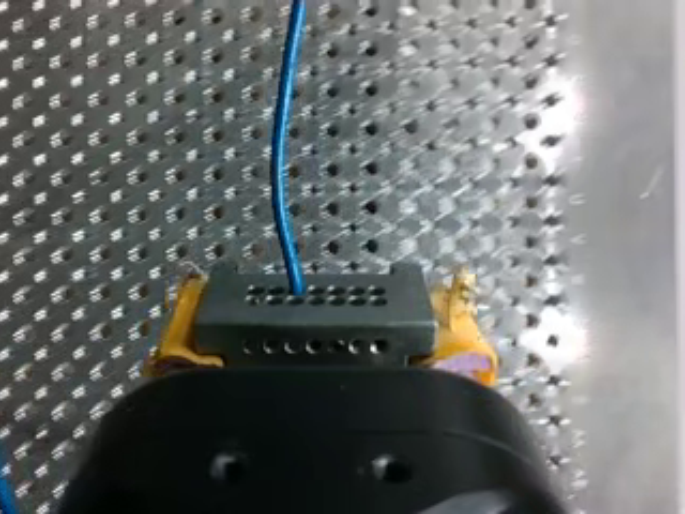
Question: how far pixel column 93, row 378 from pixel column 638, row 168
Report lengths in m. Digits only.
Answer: 0.298

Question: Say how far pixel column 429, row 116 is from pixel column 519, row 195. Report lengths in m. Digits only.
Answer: 0.061

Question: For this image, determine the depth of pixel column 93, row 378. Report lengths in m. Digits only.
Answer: 0.327

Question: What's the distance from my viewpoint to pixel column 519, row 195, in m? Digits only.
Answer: 0.330

